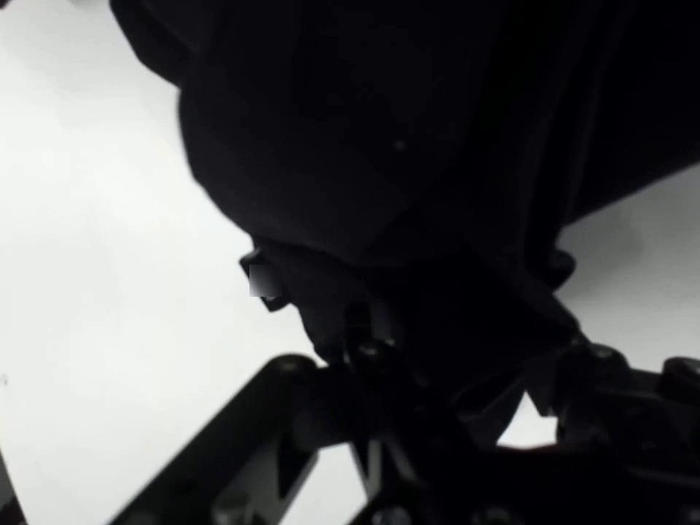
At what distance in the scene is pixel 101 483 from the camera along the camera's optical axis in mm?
255

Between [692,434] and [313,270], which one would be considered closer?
[692,434]

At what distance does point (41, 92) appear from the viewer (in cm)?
20.6

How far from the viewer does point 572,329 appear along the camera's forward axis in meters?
0.139

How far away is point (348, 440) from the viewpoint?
124 millimetres

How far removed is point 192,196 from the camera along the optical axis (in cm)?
20.3

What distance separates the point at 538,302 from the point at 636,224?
0.061 meters

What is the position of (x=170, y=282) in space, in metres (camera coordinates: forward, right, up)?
(0.216, -0.072, -0.008)

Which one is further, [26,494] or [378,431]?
[26,494]

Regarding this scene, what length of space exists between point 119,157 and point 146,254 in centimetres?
3.9

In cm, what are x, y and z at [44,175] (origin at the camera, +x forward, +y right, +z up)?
(21.6, -12.3, 3.5)

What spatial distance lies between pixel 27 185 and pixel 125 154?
0.049 m

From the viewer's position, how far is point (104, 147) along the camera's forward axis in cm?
20.6

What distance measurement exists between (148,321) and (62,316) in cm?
4.2

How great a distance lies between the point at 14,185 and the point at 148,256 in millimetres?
65

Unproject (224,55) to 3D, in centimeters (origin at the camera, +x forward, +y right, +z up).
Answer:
(10.1, -2.4, 3.9)

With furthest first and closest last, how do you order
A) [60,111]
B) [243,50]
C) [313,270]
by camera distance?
1. [60,111]
2. [313,270]
3. [243,50]

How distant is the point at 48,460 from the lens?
0.849 ft

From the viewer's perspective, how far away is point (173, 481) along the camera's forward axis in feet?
0.284

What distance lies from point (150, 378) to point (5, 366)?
7.6 centimetres

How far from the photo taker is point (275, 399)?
10.7 cm

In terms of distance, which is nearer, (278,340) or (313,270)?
(313,270)

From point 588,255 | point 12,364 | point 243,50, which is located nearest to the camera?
point 243,50
